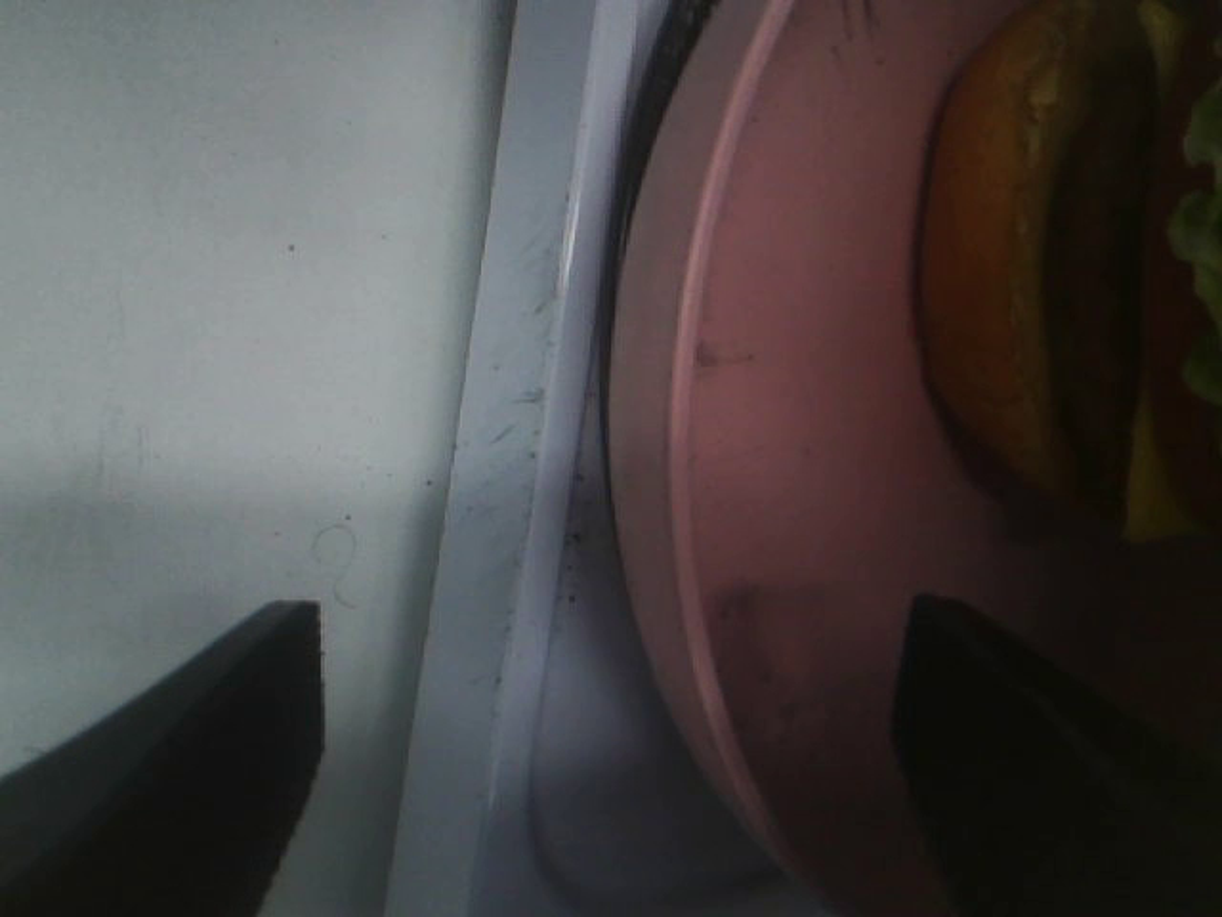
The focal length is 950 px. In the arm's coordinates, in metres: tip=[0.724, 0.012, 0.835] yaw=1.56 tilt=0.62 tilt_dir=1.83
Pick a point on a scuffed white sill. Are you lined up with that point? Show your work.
Scuffed white sill: pixel (518, 480)
Where the gripper would land, going straight down: (359, 504)
Gap right in the image ≈ 0.014 m
Gap up in the image ≈ 0.011 m
Image right, in the arm's axes = (cos(yaw), sin(yaw)) = (cos(1.56), sin(1.56)) = (0.011, 1.000)
Image up, in the arm's axes = (-sin(yaw), cos(yaw)) = (-1.000, 0.011)
Move = gap right * image right + gap up * image up = 0.014 * (0.011, 1.000) + 0.011 * (-1.000, 0.011) = (-0.011, 0.014) m
New position = tip + move = (0.724, 0.012) + (-0.011, 0.014) = (0.713, 0.026) m
Length of the move = sqrt((-0.011)^2 + 0.014^2) = 0.018 m
Lined up (within 0.02 m)? 0.018 < 0.02, so yes
